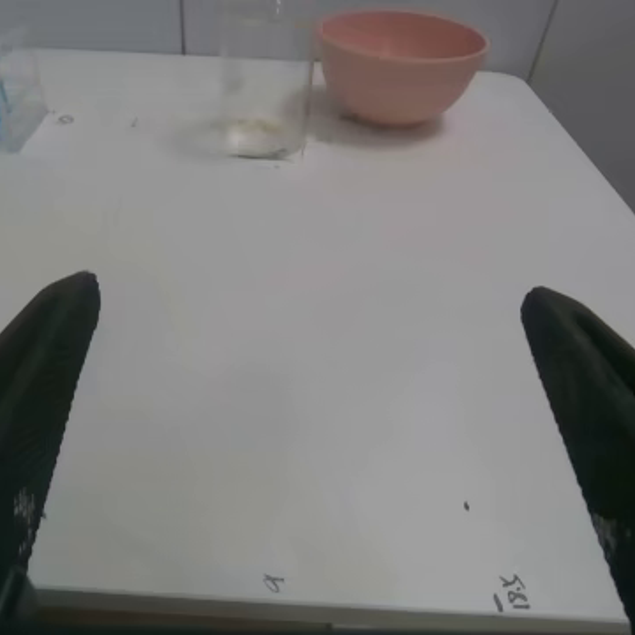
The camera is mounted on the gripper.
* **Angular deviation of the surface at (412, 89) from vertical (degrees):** 21 degrees
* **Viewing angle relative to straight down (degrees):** 49 degrees
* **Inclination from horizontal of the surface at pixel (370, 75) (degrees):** 69 degrees
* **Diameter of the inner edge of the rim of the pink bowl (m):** 0.141 m
